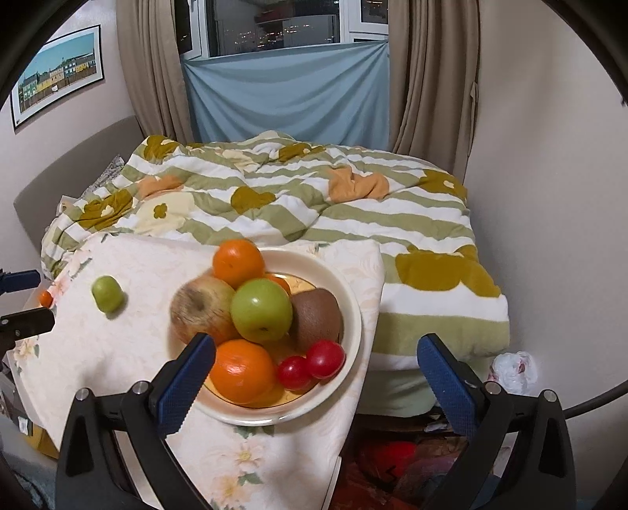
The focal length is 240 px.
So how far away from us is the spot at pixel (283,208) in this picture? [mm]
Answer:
630
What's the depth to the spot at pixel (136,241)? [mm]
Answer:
374
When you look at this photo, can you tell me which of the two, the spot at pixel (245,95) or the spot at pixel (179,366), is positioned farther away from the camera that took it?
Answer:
spot at pixel (245,95)
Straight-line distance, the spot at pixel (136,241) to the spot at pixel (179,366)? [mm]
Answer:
429
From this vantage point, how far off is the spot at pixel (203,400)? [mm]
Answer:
169
